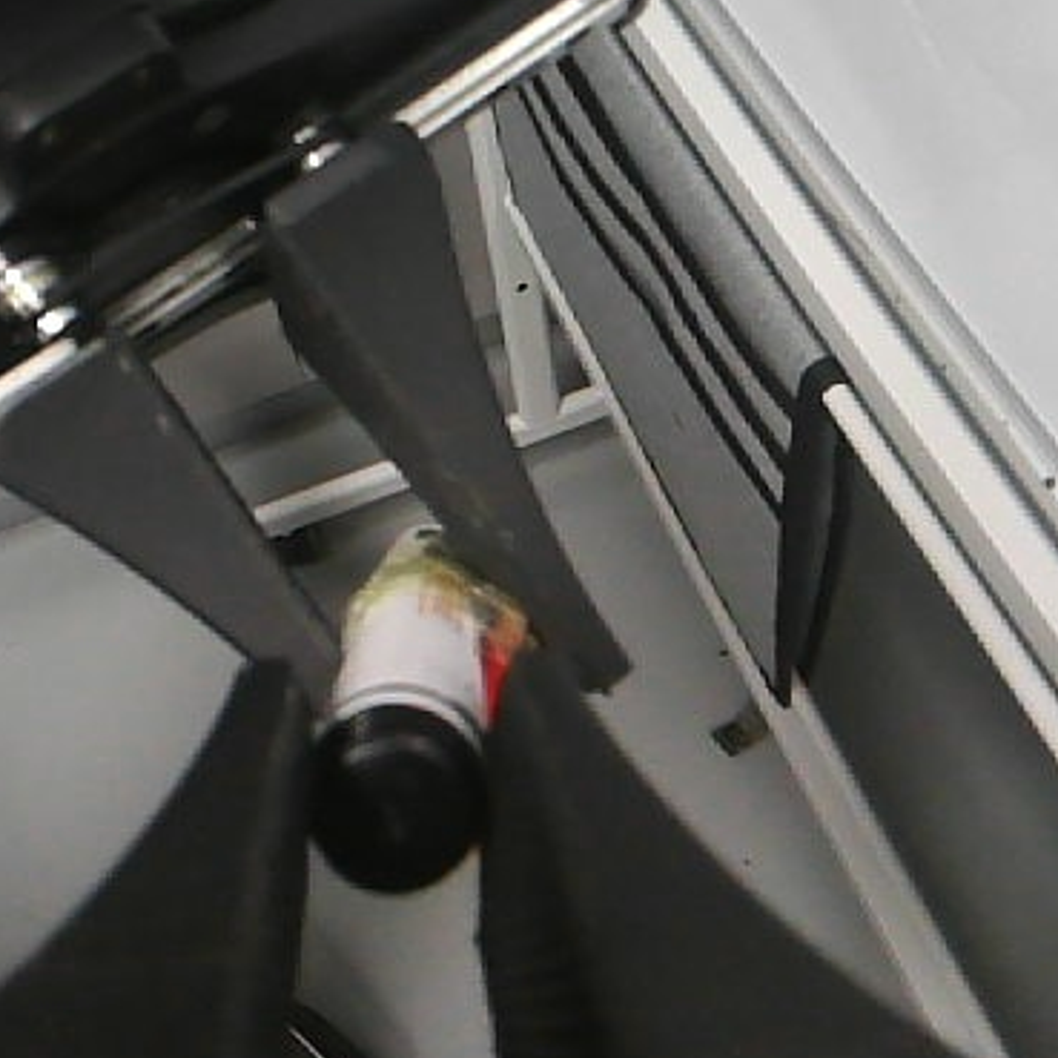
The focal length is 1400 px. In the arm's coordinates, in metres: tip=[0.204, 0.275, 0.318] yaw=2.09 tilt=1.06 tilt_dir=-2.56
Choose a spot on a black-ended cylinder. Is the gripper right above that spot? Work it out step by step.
Black-ended cylinder: pixel (402, 726)
Spot straight below the gripper: (415, 764)
Gap right in the image ~ 0.001 m
Gap up in the image ~ -0.005 m (measured parallel to the ground, though from here the point appears above the landing spot)
Image right, in the arm's axes = (cos(yaw), sin(yaw)) = (cos(2.09), sin(2.09)) = (-0.496, 0.868)
Image up, in the arm's axes = (-sin(yaw), cos(yaw)) = (-0.868, -0.496)
Move = gap right * image right + gap up * image up = 0.001 * (-0.496, 0.868) + (-0.005) * (-0.868, -0.496) = (0.004, 0.003) m
Goal = tip + move = (0.204, 0.275) + (0.004, 0.003) = (0.208, 0.278) m
Length of the move = sqrt(0.004**2 + 0.003**2) = 0.005 m
Lined up (within 0.02 m)? 0.005 < 0.02, so yes
